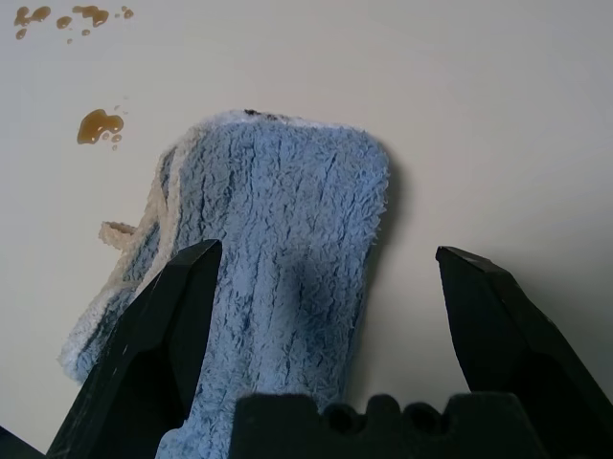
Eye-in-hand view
### How far is the rag at pixel (279, 277) from me, looking through this camera in inches?
Estimated at 6.2 in.

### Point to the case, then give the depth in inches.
The camera can't see the case from here.

### Which one is closer to the lens, the spot at (266, 26) or the spot at (469, 183), in this image?
The spot at (469, 183) is in front.

